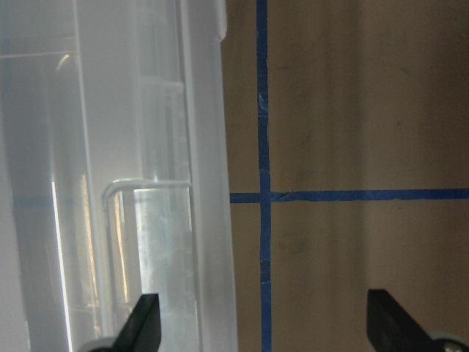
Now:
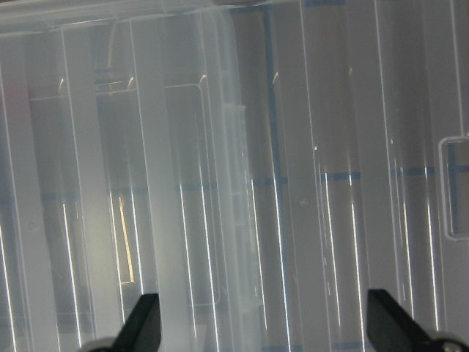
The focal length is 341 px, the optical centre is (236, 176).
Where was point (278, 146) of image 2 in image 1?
[268, 146]
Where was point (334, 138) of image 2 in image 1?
[351, 138]
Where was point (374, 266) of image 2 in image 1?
hidden
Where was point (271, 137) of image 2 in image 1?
[258, 133]
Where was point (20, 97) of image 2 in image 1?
out of view
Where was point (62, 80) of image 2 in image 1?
out of view
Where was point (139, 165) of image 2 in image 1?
[64, 164]
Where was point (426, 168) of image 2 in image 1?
out of view
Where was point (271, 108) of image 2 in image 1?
[260, 89]
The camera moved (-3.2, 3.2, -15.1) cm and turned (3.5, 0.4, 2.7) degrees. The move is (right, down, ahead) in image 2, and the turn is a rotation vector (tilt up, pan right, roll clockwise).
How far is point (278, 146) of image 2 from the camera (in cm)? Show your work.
In image 1: (268, 146)
Lens distortion: small
Corrected for the turn = (268, 146) rotated by (-3.5, -0.4, -2.7) degrees = (265, 166)
Parallax in y = 166 - 146 = 20 px
Pixels from centre = 166 - 176 = -10 px
Depth = (focal length · move down - pixels from centre · move ahead) / parallax = (341 · 3.2 - (-10) · (-15.1)) / 20 = (1091.2 - 151) / 20 = 940.2 / 20 = 47.0 cm
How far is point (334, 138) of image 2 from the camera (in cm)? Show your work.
In image 1: (351, 138)
Lens distortion: small
Corrected for the turn = (351, 138) rotated by (-3.5, -0.4, -2.7) degrees = (346, 154)
Parallax in y = 154 - 138 = 16 px
Pixels from centre = 154 - 176 = -22 px
Depth = (focal length · move down - pixels from centre · move ahead) / parallax = (341 · 3.2 - (-22) · (-15.1)) / 16 = (1091.2 - 332.2) / 16 = 759 / 16 = 47.4 cm
